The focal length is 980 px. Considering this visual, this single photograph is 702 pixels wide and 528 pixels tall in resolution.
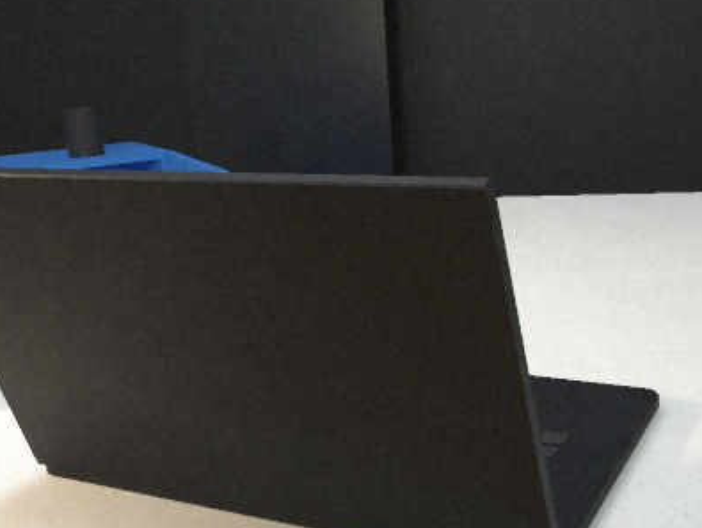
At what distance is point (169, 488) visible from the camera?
579 mm

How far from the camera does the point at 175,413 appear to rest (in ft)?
1.754

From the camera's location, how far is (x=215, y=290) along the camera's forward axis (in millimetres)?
464

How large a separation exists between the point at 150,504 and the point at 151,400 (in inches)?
3.11

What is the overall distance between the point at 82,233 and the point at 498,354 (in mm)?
212

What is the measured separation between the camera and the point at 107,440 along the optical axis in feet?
1.901

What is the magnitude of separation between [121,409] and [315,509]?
12.1 cm

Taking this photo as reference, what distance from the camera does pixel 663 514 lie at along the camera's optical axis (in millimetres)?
520

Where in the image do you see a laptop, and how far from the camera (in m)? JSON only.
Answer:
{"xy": [279, 351], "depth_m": 0.468}

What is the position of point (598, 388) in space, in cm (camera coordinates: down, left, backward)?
(8.5, -16.8, -66.5)

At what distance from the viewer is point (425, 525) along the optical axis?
19.40 inches

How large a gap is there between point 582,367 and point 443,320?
1.188 feet

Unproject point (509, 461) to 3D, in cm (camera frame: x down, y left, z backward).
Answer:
(8.8, -7.1, -44.0)

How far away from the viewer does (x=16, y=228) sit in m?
0.505

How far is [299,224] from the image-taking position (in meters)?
0.416
